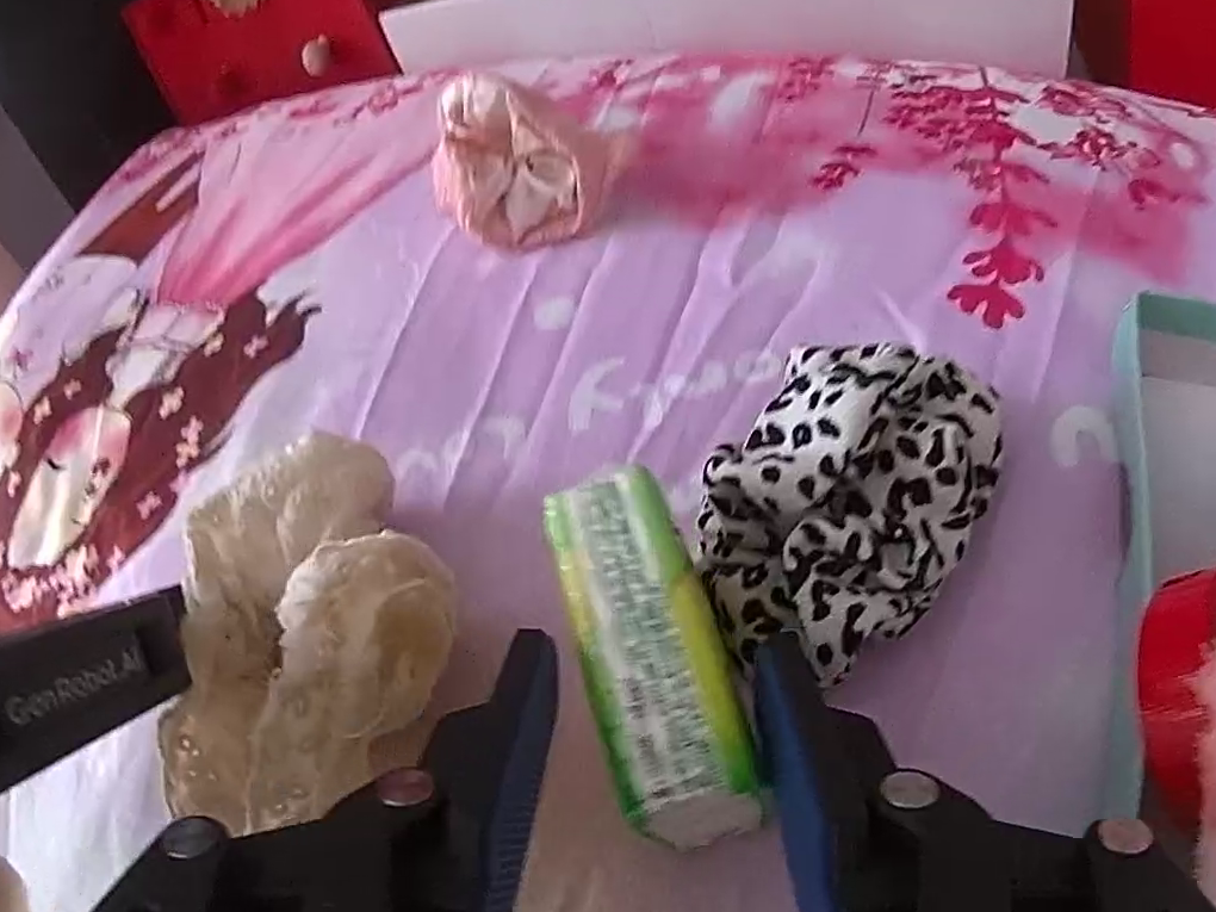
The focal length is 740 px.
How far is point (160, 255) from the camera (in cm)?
32.8
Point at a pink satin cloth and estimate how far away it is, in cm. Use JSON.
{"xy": [516, 179], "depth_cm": 24.0}
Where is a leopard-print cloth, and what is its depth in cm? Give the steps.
Location: (862, 501)
Opposite edges: (728, 442), (946, 582)
Size in pixels = √((946 - 728)² + (582 - 442)²) = 259 px
Physical size ≈ 5.4 cm
Distance = focal length × physical size / size in pixels = 740 × 5.4 / 259 = 15.4 cm
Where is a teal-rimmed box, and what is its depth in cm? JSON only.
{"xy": [1130, 453], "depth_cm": 14.4}
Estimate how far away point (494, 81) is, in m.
0.22
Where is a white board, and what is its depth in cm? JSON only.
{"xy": [731, 0], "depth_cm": 32.3}
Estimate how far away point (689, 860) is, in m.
0.13
